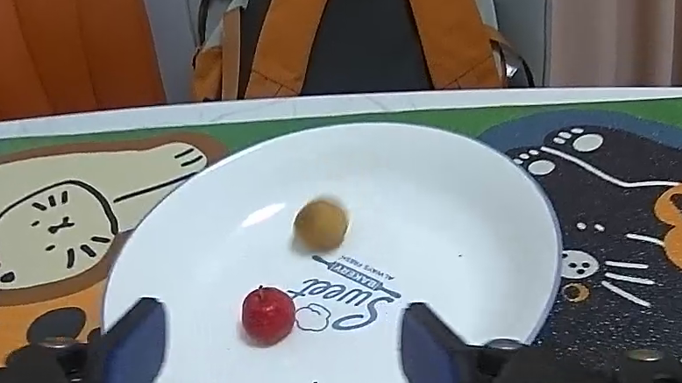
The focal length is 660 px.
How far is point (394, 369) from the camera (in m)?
0.261
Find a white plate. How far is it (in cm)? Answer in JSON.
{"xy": [453, 228], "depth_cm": 31.5}
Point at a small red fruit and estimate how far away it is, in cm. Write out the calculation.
Position in the image: (268, 311)
Opposite edges: (268, 287), (268, 345)
Span in the image = 345 - 287 = 58 px
Actual span ≈ 2.7 cm
Distance = focal length · actual span / span in the image = 660 · 2.7 / 58 = 30.7 cm
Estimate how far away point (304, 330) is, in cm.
29.3
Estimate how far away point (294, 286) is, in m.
0.318
